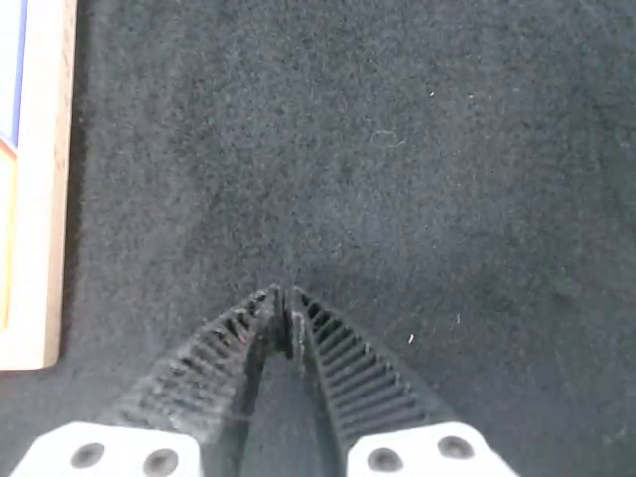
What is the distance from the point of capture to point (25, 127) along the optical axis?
134 millimetres

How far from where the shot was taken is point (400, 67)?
14.6cm

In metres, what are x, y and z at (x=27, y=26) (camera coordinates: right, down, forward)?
(-0.086, -0.062, 0.136)

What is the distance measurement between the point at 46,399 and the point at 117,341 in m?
0.027

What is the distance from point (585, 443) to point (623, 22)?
13.4 centimetres

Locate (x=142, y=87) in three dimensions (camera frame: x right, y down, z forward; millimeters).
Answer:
(-54, -46, 146)

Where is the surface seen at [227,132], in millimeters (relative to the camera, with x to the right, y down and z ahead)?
(-27, -32, 145)

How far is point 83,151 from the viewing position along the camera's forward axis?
0.475 feet

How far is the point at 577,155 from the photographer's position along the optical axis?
0.470 ft

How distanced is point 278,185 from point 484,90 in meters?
0.072

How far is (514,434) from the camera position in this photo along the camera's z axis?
0.449ft

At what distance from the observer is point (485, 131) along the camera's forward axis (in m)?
0.144

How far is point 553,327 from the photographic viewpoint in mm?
139

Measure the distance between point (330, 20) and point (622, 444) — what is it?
160mm

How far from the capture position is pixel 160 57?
146 mm

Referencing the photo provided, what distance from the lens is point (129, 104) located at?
0.145 metres

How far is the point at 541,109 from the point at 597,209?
0.036 metres

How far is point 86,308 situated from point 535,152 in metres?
0.148
